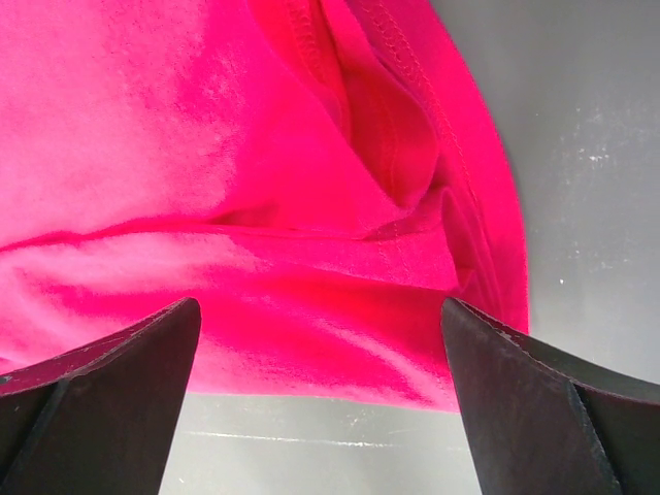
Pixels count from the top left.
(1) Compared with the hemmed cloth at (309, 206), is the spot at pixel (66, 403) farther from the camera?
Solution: no
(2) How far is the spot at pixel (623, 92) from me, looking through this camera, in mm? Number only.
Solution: 118
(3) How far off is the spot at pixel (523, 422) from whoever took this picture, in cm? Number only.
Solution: 8.9
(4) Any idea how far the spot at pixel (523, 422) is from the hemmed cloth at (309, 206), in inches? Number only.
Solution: 3.8
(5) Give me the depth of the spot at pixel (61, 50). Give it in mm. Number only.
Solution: 155
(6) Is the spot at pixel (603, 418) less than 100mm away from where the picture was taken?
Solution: yes
